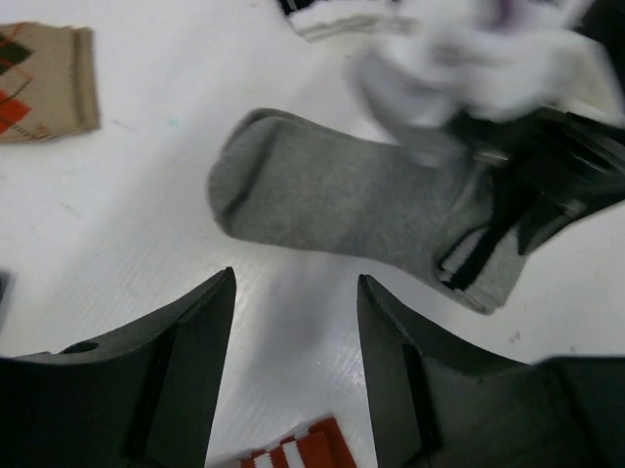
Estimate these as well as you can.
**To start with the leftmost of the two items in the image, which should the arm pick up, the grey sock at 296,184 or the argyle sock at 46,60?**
The argyle sock.

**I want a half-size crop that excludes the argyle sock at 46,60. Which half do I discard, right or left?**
Left.

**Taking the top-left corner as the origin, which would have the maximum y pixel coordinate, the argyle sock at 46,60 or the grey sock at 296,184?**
The grey sock.

